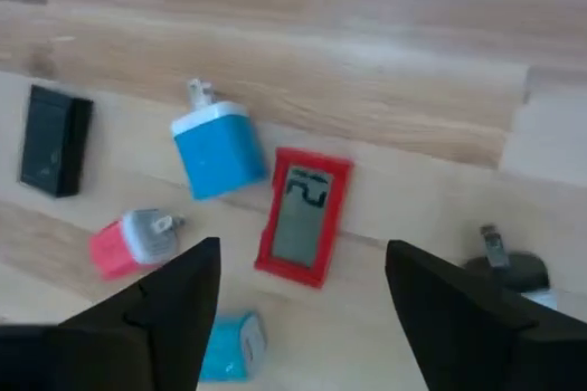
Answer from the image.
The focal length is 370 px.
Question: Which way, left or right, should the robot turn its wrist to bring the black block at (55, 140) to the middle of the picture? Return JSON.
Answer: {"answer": "left"}

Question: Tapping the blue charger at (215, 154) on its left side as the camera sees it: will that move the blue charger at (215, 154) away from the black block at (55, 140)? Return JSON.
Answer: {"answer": "yes"}

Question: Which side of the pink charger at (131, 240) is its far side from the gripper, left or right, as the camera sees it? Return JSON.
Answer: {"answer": "left"}

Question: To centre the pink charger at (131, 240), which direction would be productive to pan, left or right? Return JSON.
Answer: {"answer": "left"}

